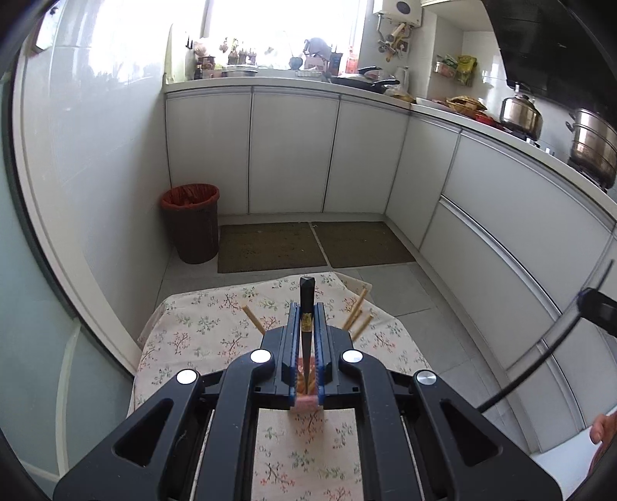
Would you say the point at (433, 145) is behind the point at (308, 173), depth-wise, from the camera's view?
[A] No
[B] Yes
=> A
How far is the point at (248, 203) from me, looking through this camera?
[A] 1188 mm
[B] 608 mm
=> A
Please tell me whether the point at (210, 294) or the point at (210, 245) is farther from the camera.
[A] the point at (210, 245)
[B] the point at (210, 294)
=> A
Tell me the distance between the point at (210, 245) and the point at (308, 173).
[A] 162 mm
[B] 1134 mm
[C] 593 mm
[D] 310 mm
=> C
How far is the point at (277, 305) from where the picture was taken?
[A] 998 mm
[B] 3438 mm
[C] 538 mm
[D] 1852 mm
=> C
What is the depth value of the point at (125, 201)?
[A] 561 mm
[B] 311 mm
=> A
